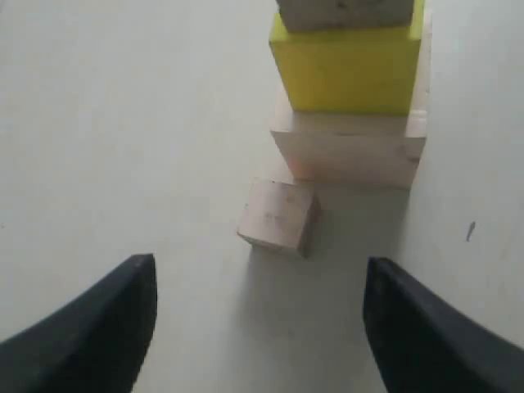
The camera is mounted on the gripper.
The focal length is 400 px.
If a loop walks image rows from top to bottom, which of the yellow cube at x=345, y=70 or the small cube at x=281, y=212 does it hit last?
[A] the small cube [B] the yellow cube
[A]
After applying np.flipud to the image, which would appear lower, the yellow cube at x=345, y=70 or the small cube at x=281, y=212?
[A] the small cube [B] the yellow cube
[B]
